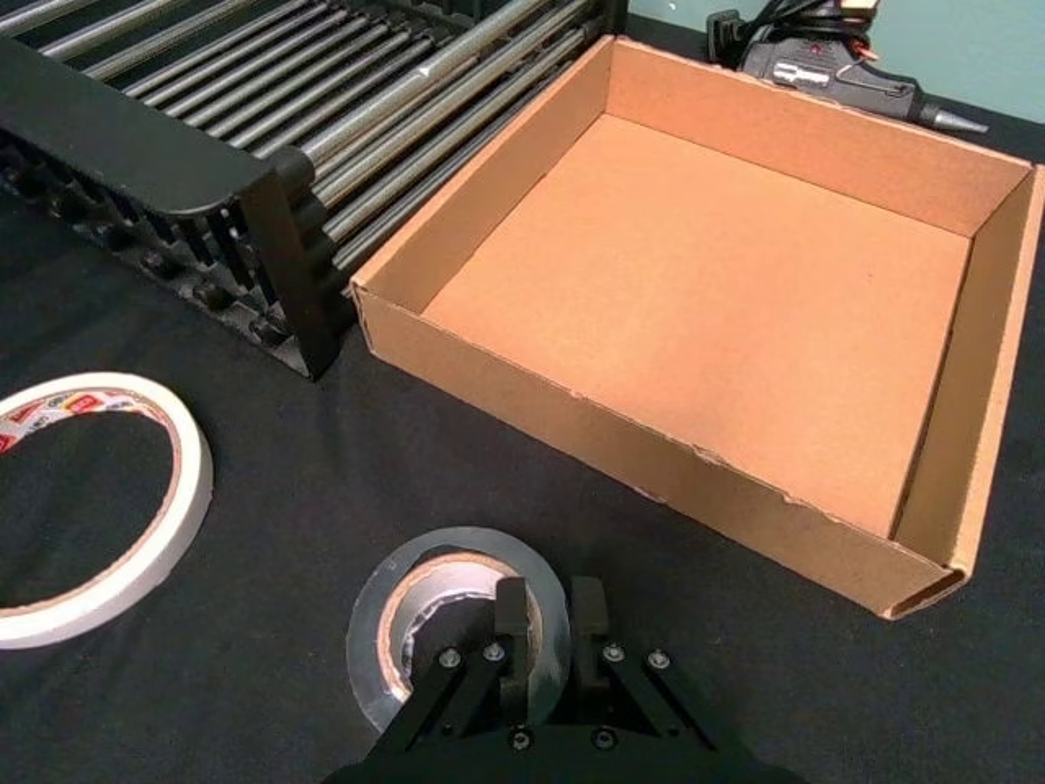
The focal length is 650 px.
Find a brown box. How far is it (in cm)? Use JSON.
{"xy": [622, 440], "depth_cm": 19.9}
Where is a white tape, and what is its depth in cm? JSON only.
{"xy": [180, 474], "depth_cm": 20.6}
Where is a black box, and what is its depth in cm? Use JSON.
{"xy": [146, 164], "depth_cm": 17.5}
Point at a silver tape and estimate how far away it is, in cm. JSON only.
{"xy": [384, 613], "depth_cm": 17.8}
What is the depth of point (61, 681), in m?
0.181
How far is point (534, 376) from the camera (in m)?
0.200
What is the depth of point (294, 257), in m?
0.200
